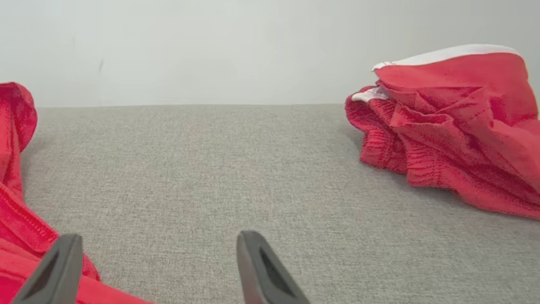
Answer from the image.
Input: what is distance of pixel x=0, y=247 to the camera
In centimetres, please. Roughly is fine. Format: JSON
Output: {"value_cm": 16}
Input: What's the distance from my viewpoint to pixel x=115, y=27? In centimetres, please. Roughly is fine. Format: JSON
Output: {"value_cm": 52}
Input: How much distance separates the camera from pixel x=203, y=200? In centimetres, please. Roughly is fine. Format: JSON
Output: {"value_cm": 26}
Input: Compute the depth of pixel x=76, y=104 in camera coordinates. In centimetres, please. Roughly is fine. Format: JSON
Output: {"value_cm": 55}
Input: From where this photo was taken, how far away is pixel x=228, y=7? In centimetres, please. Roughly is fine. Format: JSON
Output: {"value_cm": 53}
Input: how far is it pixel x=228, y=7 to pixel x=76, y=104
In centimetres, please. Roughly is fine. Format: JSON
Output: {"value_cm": 25}
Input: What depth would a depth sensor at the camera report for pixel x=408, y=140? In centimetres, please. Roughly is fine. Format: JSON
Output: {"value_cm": 29}
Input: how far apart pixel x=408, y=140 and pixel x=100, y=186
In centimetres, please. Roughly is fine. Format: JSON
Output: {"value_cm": 21}
